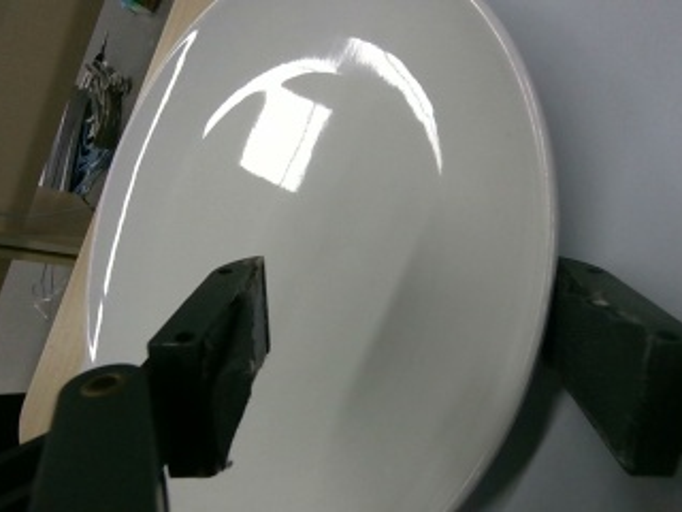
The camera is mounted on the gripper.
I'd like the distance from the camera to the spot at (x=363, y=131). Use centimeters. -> 13.5 cm
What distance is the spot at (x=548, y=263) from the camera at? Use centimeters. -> 8.5 cm
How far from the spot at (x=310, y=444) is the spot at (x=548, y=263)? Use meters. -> 0.096 m
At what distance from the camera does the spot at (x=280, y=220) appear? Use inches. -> 6.4 in
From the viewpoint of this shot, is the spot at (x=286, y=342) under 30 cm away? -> yes
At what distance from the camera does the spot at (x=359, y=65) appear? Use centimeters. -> 14.0 cm
